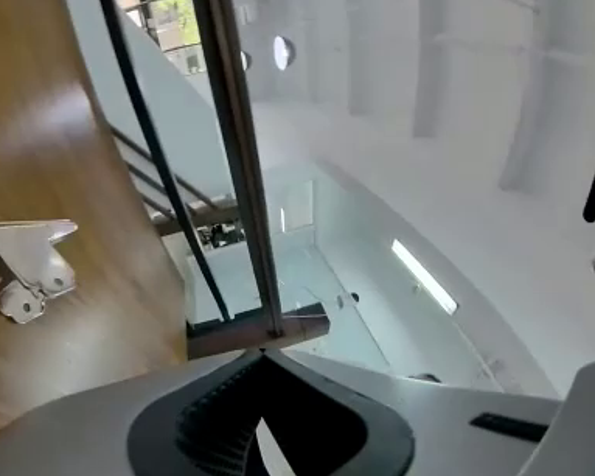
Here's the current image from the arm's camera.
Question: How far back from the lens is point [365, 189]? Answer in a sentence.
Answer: Its depth is about 2.2 m.

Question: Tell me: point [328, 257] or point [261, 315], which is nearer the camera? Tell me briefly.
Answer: point [261, 315]

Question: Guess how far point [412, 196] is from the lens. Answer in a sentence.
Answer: It's roughly 2.0 m from the lens.

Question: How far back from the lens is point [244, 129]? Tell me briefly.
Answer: Looks like 0.5 m.

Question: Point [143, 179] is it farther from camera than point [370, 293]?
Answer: No

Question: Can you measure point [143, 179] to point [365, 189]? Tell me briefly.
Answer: Roughly 2.1 m in a straight line.

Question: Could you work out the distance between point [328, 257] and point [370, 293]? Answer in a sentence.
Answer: I'd say 1.0 m.

